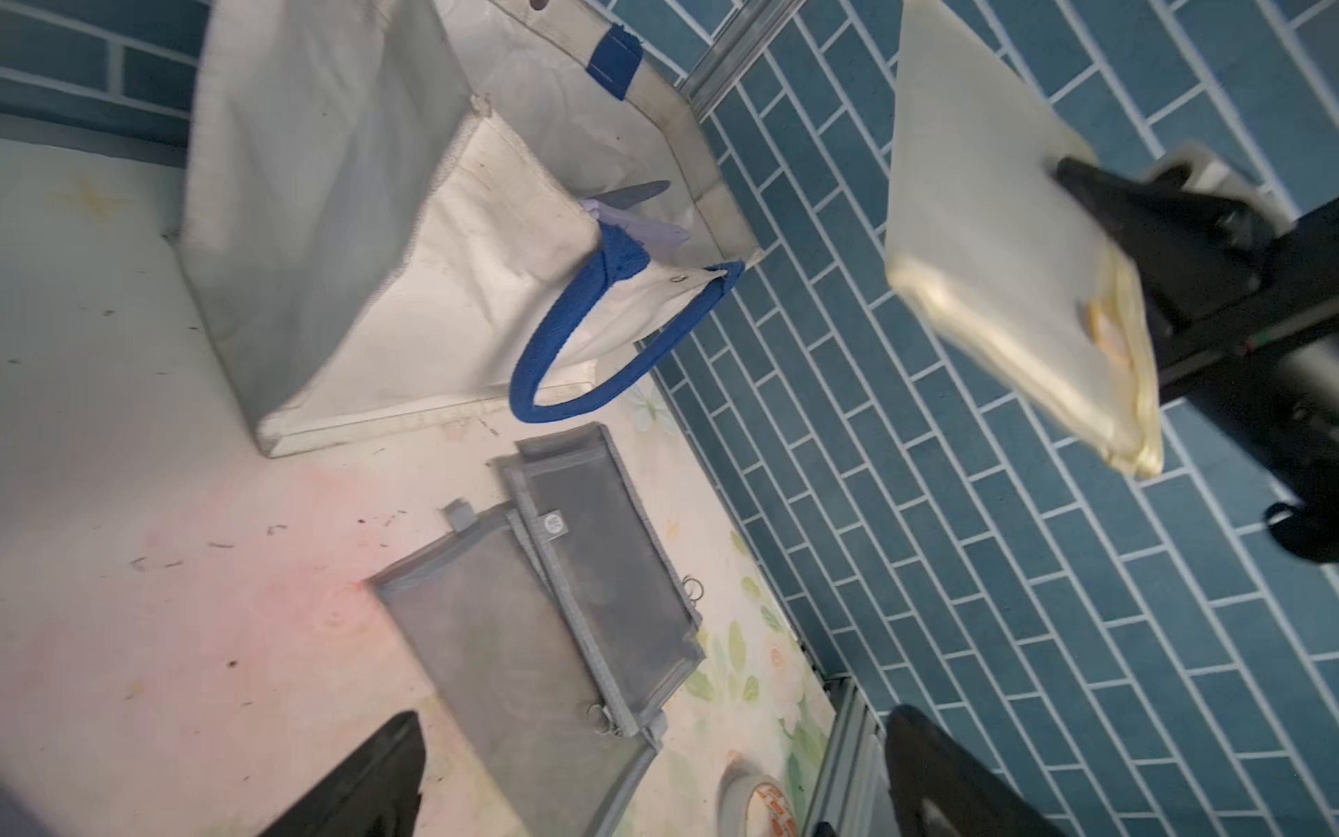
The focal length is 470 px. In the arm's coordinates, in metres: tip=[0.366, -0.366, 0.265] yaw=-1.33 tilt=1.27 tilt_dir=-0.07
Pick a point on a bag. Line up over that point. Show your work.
Bag: pixel (402, 132)
Going straight down, the gripper lands at: (302, 794)
Gap right in the image ≈ -0.097 m (measured in the arm's xy plane; from this camera angle, the point appears right of the landing spot)
Gap up in the image ≈ 0.201 m
Image right, in the arm's axes = (cos(yaw), sin(yaw)) = (cos(-1.33), sin(-1.33)) = (0.238, -0.971)
Image up, in the arm's axes = (-sin(yaw), cos(yaw)) = (0.971, 0.238)
Move = gap right · image right + gap up · image up = -0.097 · (0.238, -0.971) + 0.201 · (0.971, 0.238) = (0.172, 0.142) m
New position = tip + move = (0.366, -0.366) + (0.172, 0.142) = (0.538, -0.224) m
Length of the move = √(0.172² + 0.142²) = 0.223 m
Already lined up (within 0.02 m)? 0.223 ≥ 0.02, so no
